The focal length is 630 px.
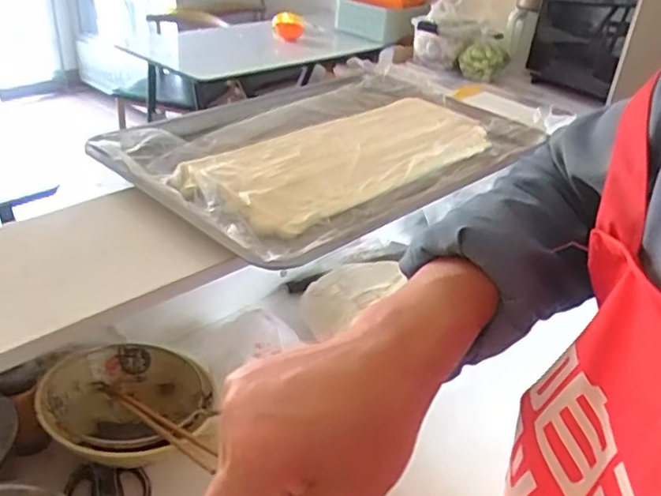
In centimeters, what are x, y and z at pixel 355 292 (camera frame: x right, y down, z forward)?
(3.5, 6.4, 90.4)

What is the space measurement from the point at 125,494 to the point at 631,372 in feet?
1.867

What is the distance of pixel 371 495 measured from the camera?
0.287 metres

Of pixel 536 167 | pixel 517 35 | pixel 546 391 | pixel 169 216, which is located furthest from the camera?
pixel 517 35

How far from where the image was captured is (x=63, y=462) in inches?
27.88

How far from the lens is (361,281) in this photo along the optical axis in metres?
0.925

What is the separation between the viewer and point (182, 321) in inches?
34.59

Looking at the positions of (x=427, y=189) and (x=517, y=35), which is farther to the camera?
(x=517, y=35)

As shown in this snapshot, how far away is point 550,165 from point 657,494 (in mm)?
234

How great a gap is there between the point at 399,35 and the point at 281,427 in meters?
2.227

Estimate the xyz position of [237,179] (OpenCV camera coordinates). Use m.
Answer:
(-0.107, -0.078, 0.727)

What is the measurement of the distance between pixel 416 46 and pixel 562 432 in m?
1.810

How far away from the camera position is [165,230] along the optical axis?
0.769 m

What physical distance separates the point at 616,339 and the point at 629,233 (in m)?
0.056

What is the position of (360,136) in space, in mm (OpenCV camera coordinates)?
(40, -150, 853)

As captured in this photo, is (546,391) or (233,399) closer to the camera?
(233,399)

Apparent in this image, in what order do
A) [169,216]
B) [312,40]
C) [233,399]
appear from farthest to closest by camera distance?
[312,40] > [169,216] > [233,399]

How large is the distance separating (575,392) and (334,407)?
0.116 m

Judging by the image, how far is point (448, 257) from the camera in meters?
0.361

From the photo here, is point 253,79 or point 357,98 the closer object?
point 357,98

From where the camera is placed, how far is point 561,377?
31.6cm

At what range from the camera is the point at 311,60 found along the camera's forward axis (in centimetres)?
222.9

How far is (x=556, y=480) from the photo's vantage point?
0.956 ft
